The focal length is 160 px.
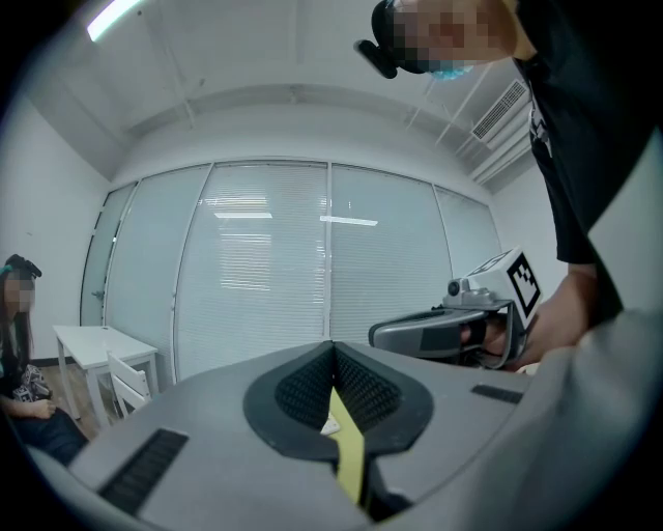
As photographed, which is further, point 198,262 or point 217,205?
point 217,205

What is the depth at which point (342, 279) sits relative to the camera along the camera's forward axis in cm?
106.0

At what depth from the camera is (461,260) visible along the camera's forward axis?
1239mm

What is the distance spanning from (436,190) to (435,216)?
1.234ft

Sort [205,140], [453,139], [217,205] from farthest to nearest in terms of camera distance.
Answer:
[453,139]
[205,140]
[217,205]

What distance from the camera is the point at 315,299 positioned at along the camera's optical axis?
101.0 cm

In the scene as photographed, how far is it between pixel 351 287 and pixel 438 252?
0.867m

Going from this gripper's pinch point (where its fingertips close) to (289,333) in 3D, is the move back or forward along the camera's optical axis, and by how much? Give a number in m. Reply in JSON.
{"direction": "forward", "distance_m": 0.829}

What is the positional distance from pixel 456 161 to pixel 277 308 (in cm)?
287.4

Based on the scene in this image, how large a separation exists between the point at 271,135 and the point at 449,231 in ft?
6.702

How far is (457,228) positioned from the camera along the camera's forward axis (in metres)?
1.328

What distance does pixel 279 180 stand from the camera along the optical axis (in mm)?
1189

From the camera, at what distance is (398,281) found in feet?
3.636

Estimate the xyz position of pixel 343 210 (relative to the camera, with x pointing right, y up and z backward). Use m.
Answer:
(0.096, 0.428, -1.192)

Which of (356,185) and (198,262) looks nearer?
(198,262)

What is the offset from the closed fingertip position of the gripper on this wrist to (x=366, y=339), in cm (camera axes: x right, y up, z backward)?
(22.8, -45.6, -87.0)

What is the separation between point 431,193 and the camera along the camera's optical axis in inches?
54.67

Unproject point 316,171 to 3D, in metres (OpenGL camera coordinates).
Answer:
(-0.130, 0.817, -1.257)

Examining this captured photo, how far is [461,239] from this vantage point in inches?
51.32

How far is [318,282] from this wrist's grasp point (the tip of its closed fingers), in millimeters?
935

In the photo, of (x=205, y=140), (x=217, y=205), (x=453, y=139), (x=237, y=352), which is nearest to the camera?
(x=237, y=352)

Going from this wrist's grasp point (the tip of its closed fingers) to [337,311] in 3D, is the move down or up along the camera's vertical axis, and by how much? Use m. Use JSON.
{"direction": "down", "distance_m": 0.260}

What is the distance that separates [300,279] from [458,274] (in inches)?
54.16

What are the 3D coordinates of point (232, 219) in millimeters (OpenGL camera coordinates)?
(-759, 346, -1063)

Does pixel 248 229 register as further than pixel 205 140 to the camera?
No

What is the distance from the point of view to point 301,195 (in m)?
1.180

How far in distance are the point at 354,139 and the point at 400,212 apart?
974mm
